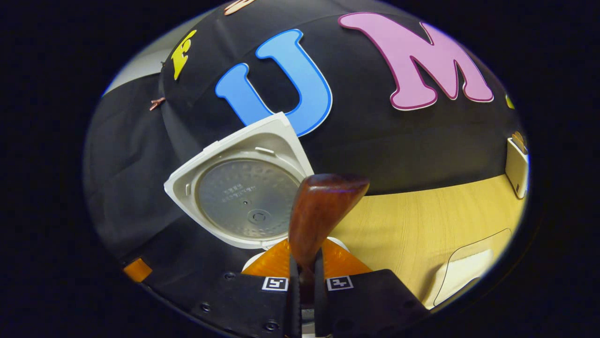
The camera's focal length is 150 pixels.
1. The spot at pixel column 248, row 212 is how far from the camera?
0.221 m
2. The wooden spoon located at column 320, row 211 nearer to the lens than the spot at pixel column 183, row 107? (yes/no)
Yes
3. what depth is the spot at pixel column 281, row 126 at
0.156 m
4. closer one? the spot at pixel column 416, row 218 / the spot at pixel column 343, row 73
The spot at pixel column 343, row 73
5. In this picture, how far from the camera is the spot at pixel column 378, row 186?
0.477 m
